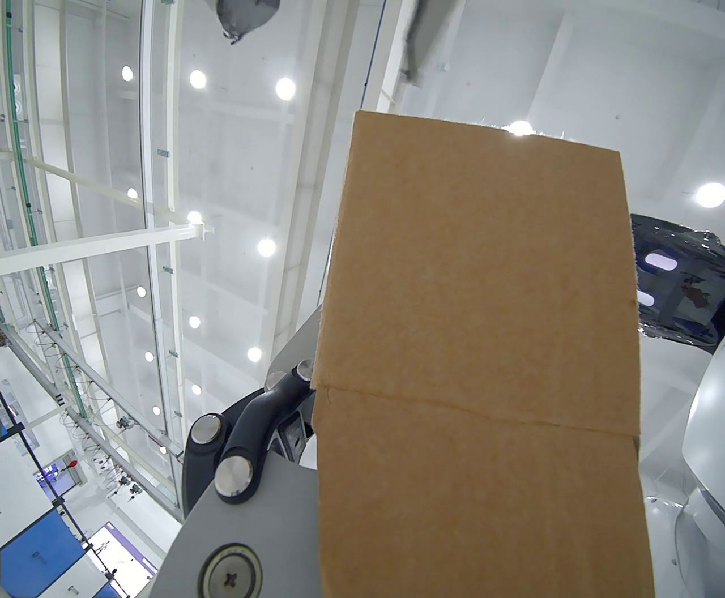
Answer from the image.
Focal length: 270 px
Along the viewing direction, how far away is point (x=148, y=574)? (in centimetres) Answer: 508.4 centimetres
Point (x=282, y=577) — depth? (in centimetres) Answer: 4.8 centimetres
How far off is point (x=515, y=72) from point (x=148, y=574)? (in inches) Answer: 423.4 inches
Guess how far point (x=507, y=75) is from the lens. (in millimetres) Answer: 2873 millimetres
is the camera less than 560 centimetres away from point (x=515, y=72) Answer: Yes
